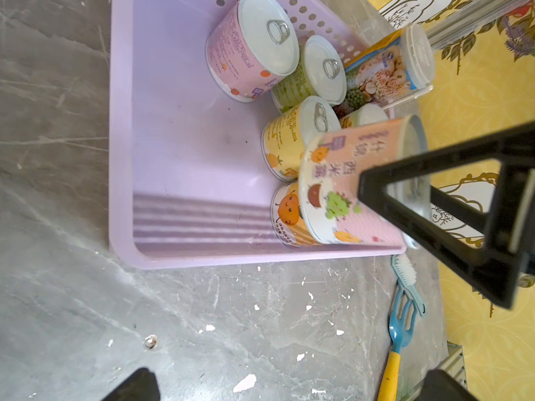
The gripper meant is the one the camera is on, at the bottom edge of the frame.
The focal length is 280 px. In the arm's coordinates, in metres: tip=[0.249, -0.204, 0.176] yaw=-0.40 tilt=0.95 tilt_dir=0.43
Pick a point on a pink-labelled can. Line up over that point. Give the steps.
Pink-labelled can: pixel (251, 46)
Where the gripper would land: (134, 326)
Error right in the picture ≈ 0.062 m
Error up in the picture ≈ 0.230 m
Picture right, in the arm's axes = (cos(yaw), sin(yaw)) = (cos(-0.40), sin(-0.40)) = (0.921, -0.389)
Picture up, in the arm's axes = (-sin(yaw), cos(yaw)) = (0.389, 0.921)
Move = error right × picture right + error up × picture up = 0.062 × (0.921, -0.389) + 0.230 × (0.389, 0.921) = (0.147, 0.188) m
Goal = tip + move = (0.249, -0.204) + (0.147, 0.188) = (0.396, -0.016) m
Distance to move = √(0.147² + 0.188²) = 0.239 m
Lined up before the move (within 0.02 m)? 0.239 ≥ 0.02, so no
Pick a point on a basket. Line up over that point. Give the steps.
Basket: pixel (192, 183)
Where the gripper would land: (134, 326)
Error right in the picture ≈ 0.040 m
Error up in the picture ≈ 0.118 m
Picture right, in the arm's axes = (cos(yaw), sin(yaw)) = (cos(-0.40), sin(-0.40)) = (0.921, -0.389)
Picture up, in the arm's axes = (-sin(yaw), cos(yaw)) = (0.389, 0.921)
Move = error right × picture right + error up × picture up = 0.040 × (0.921, -0.389) + 0.118 × (0.389, 0.921) = (0.083, 0.093) m
Goal = tip + move = (0.249, -0.204) + (0.083, 0.093) = (0.332, -0.111) m
Distance to move = √(0.083² + 0.093²) = 0.125 m
Lined up before the move (within 0.02 m)? 0.125 ≥ 0.02, so no
